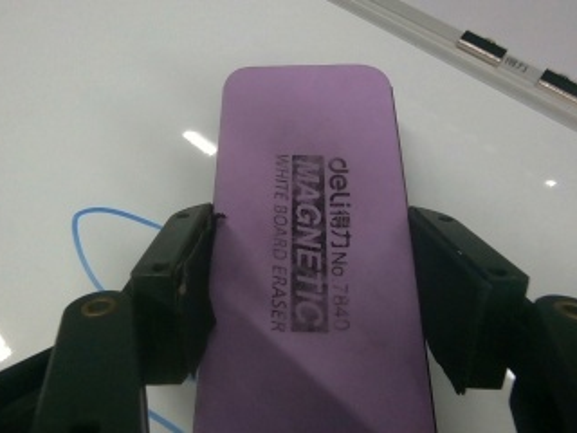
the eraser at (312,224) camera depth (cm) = 9
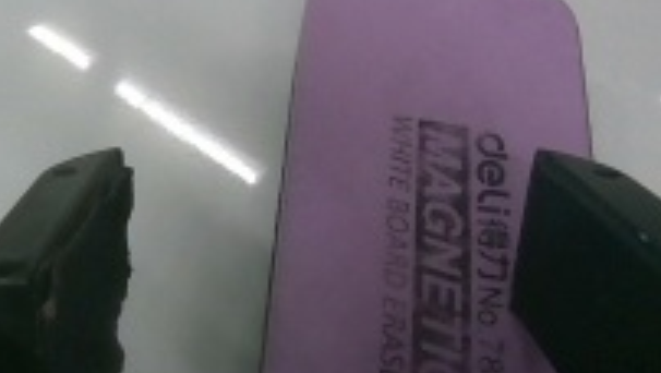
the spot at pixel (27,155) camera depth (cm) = 14
